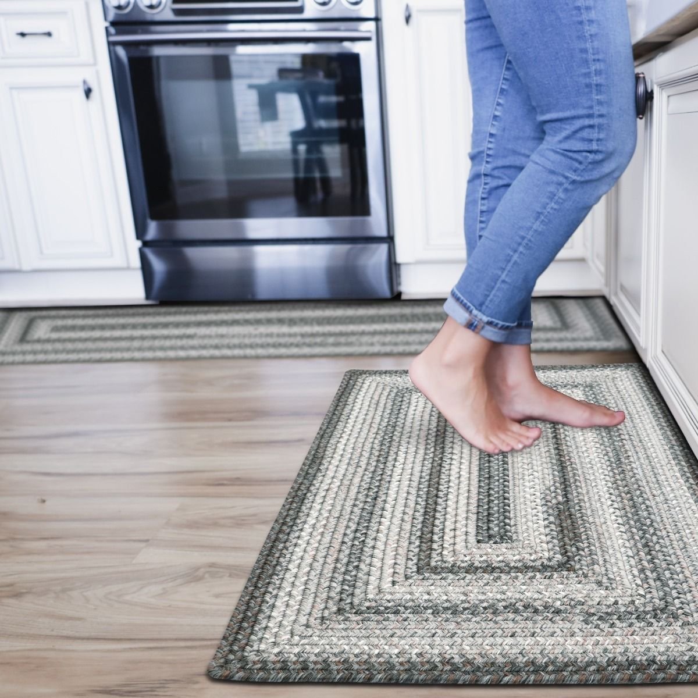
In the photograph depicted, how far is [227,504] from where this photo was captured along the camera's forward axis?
103cm

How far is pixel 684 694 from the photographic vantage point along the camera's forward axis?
65 cm

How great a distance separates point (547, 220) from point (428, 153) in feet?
3.22

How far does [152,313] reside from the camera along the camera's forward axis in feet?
6.67

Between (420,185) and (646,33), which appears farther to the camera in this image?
(420,185)

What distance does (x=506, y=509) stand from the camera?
3.09 feet

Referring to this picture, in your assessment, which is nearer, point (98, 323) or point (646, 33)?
point (646, 33)

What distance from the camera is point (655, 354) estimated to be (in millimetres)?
1214

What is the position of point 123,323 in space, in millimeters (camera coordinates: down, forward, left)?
(-64, 1952, 567)

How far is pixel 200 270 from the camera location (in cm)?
203

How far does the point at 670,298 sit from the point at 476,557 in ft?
1.65

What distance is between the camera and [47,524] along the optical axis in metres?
1.01

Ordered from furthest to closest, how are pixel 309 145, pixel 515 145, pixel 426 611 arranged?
1. pixel 309 145
2. pixel 515 145
3. pixel 426 611

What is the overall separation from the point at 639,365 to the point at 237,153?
110 cm

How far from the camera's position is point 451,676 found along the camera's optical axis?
681 mm

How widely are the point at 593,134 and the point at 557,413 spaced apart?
0.41 m

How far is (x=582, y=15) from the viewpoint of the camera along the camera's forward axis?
862 millimetres

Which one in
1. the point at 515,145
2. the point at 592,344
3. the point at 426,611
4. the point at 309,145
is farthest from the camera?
the point at 309,145

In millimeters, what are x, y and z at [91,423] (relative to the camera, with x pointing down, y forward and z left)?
(128, 1346, 445)

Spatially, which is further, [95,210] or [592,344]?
[95,210]

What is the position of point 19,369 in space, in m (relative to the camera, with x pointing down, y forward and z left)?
(0.04, 1.67, 0.71)

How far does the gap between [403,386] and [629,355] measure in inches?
17.9

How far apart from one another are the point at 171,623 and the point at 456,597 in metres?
0.29
